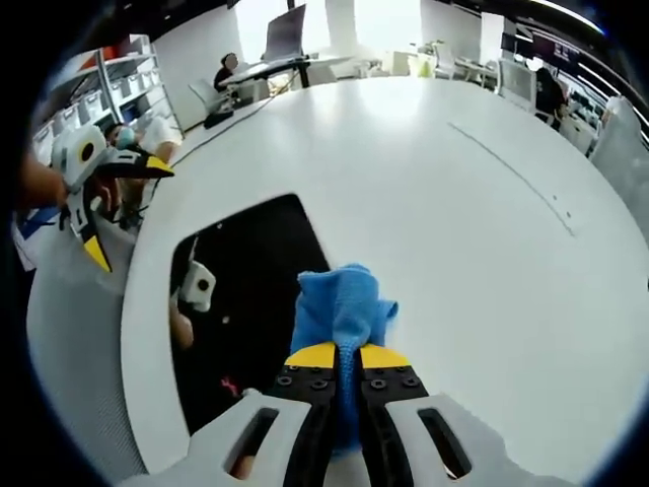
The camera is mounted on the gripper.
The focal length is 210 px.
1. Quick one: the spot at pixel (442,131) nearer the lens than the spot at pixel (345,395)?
no
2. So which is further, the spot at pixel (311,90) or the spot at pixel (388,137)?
spot at pixel (311,90)
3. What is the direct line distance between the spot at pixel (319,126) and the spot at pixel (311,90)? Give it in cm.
33.5
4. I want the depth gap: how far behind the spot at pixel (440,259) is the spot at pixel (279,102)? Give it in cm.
31.6
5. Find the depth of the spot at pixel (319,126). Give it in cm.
32.9
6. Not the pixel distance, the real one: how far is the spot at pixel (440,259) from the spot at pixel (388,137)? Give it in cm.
21.4
